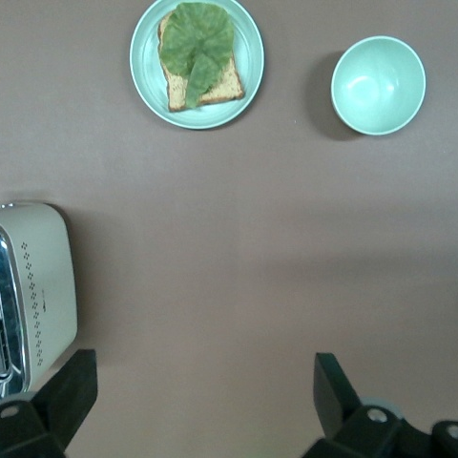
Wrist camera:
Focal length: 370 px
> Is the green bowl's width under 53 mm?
No
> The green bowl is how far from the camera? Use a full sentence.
The green bowl lies at roughly 560 mm from the camera.
